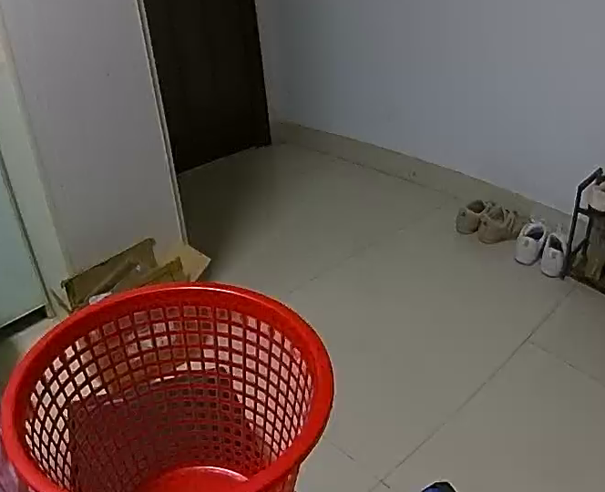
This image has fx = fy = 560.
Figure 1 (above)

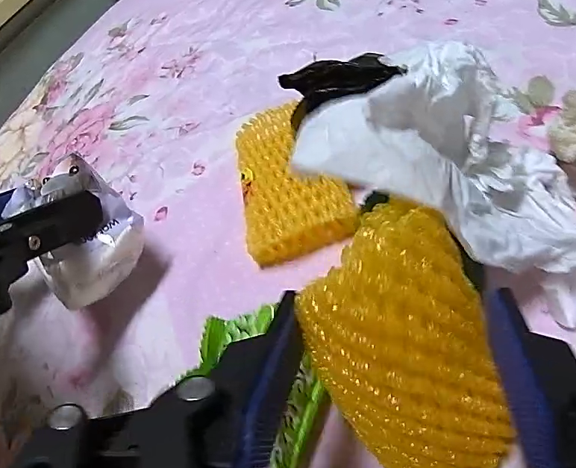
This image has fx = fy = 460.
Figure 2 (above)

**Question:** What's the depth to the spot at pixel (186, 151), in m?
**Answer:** 0.27

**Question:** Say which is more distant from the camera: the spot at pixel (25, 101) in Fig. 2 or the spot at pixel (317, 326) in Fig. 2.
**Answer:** spot at pixel (25, 101) in Fig. 2

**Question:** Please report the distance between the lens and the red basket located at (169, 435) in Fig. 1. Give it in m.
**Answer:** 0.46

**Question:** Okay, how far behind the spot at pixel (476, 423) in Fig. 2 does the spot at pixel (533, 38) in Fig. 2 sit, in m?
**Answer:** 0.11

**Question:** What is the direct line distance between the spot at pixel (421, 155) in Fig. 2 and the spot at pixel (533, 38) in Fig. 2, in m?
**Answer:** 0.17

